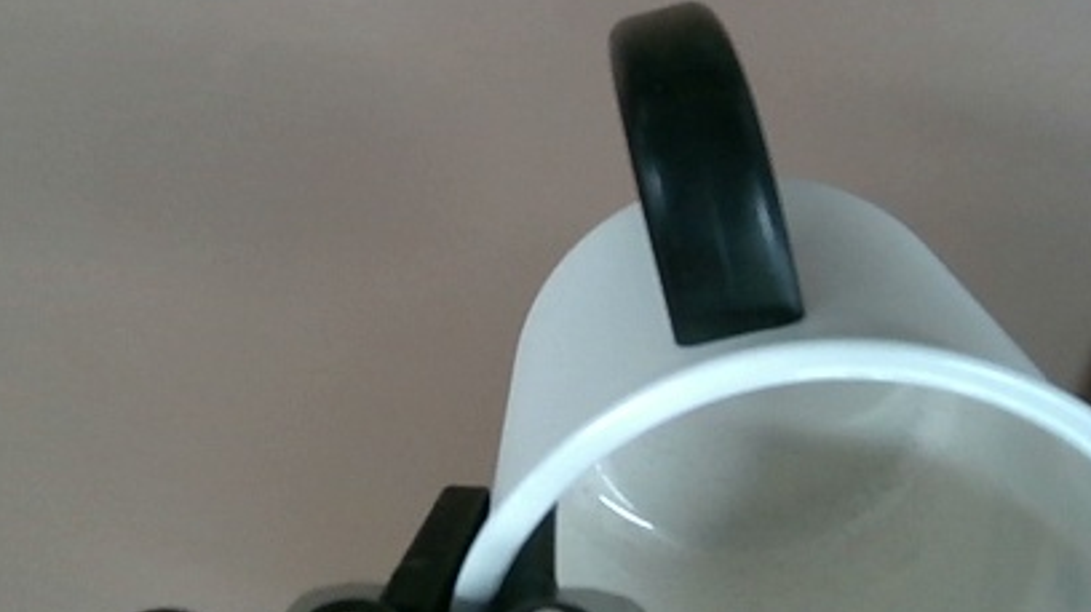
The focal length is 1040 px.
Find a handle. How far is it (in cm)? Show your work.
Position in the image: (688, 113)
Opposite edges: (662, 9), (743, 333)
Span in the image = √((743 − 662)² + (333 − 9)²) = 334 px
Real span ≈ 4.2 cm
Depth = focal length × real span / span in the image = 1040 × 4.2 / 334 = 13.1 cm
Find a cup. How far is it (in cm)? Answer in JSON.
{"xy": [776, 431], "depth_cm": 20.4}
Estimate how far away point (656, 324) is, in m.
0.136
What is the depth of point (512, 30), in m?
0.460
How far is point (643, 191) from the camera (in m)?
0.124
